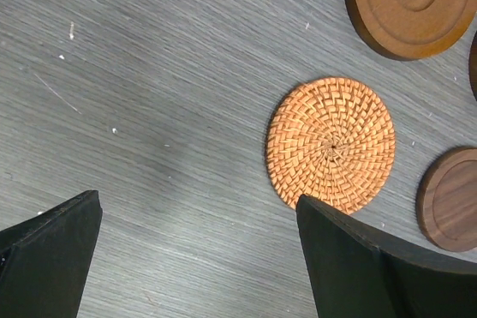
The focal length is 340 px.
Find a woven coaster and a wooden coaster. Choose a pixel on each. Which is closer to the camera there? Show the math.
Woven coaster: pixel (331, 136), depth ≈ 24.9 cm
Wooden coaster: pixel (447, 192), depth ≈ 27.5 cm
Comparison: 24.9 < 27.5
Closer to the camera: woven coaster
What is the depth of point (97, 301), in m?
0.23
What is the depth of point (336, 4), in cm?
24.3
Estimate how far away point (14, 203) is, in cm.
21.5
